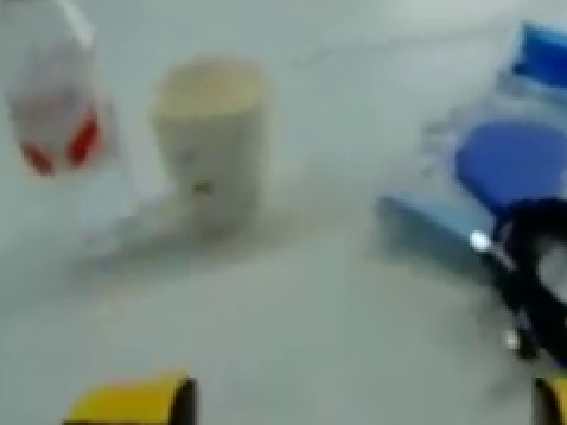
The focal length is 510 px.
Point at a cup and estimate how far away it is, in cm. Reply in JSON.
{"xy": [212, 98], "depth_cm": 24.8}
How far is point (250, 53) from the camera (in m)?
0.475
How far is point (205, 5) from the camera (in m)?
0.598
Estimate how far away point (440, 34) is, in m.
0.530
